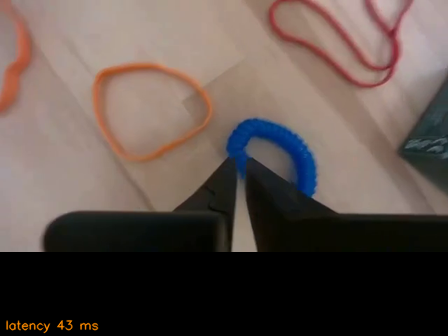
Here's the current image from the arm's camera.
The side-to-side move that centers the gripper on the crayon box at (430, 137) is 109 mm right.
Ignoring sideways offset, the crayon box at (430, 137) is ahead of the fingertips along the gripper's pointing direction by 24 mm.
